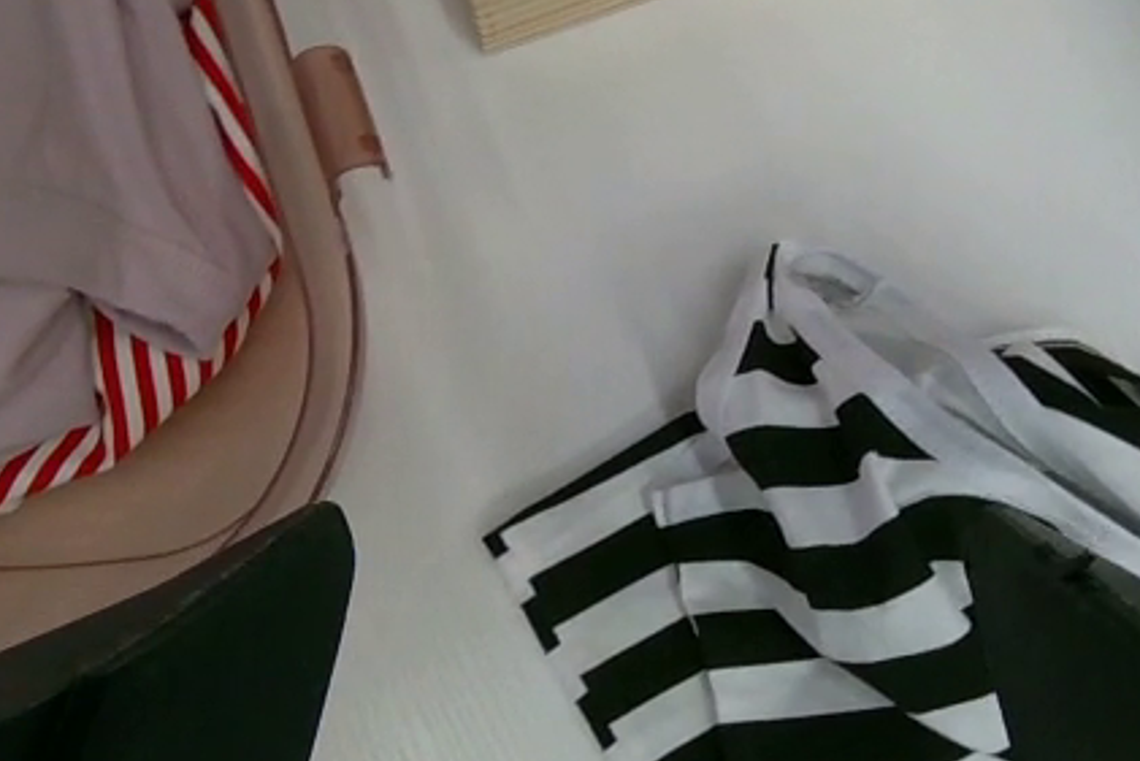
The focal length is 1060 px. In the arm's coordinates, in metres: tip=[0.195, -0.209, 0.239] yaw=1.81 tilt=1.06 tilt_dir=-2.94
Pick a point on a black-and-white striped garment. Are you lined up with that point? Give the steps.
Black-and-white striped garment: at (746, 597)
Where the gripper would land, going straight down: (622, 586)
Offset right in the image ≈ 0.042 m
Offset up in the image ≈ -0.004 m
Image right, in the arm's axes = (cos(yaw), sin(yaw)) = (cos(1.81), sin(1.81)) = (-0.237, 0.972)
Image up, in the arm's axes = (-sin(yaw), cos(yaw)) = (-0.972, -0.237)
Move = offset right × image right + offset up × image up = 0.042 × (-0.237, 0.972) + (-0.004) × (-0.972, -0.237) = (-0.006, 0.042) m
New position = tip + move = (0.195, -0.209) + (-0.006, 0.042) = (0.189, -0.167) m
Distance to move = √((-0.006)² + 0.042²) = 0.042 m
Lined up (within 0.02 m)? 0.042 ≥ 0.02, so no
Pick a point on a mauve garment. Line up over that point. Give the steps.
Mauve garment: at (17, 163)
Where the gripper would land, going straight down: (622, 586)
Offset right in the image ≈ -0.168 m
Offset up in the image ≈ 0.106 m
Image right, in the arm's axes = (cos(yaw), sin(yaw)) = (cos(1.81), sin(1.81)) = (-0.237, 0.972)
Image up, in the arm's axes = (-sin(yaw), cos(yaw)) = (-0.972, -0.237)
Move = offset right × image right + offset up × image up = -0.168 × (-0.237, 0.972) + 0.106 × (-0.972, -0.237) = (-0.063, -0.188) m
New position = tip + move = (0.195, -0.209) + (-0.063, -0.188) = (0.132, -0.397) m
Distance to move = √((-0.063)² + (-0.188)²) = 0.198 m
Already lined up (within 0.02 m)? 0.198 ≥ 0.02, so no
